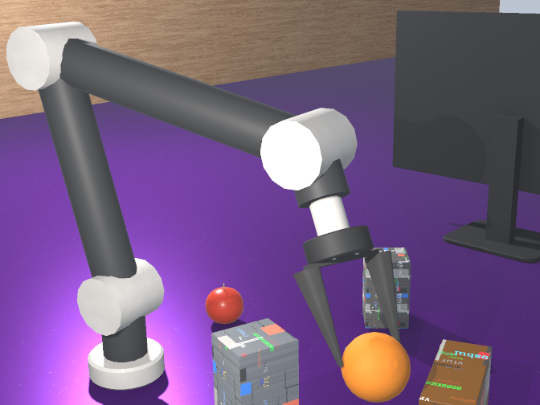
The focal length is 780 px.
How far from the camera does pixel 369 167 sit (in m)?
2.37

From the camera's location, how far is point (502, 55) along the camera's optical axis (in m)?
1.63

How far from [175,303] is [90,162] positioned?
0.43 metres

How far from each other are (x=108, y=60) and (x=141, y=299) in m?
0.35

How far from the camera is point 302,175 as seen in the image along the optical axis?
3.149 feet

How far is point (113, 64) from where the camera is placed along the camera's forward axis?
41.37 inches

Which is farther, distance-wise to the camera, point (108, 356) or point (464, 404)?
point (108, 356)

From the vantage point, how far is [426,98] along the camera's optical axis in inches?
70.02

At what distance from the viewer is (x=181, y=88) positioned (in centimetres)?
102.1

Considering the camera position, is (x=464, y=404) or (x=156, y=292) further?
(x=156, y=292)

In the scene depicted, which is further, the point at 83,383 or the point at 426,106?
the point at 426,106

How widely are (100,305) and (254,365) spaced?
371 mm

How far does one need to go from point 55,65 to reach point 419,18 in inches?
37.43

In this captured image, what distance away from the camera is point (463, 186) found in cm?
215.4

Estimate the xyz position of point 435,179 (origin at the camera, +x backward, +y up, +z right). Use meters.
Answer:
(-2.229, 0.065, 0.469)

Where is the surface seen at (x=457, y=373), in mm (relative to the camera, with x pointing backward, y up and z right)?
(-1006, -218, 239)

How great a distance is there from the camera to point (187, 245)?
5.725 ft

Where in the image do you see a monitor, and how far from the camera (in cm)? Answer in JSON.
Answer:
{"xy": [504, 113], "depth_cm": 165.5}
